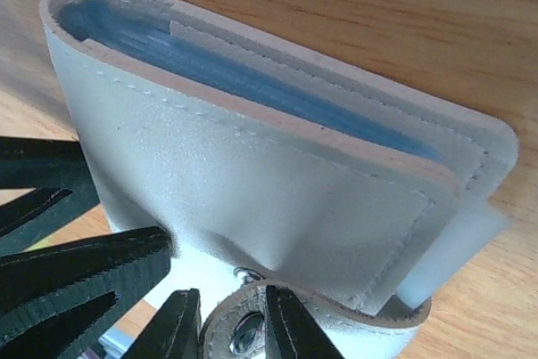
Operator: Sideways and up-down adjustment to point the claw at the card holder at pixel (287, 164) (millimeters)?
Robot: 8 millimeters to the right and 41 millimeters up in the gripper's own frame.
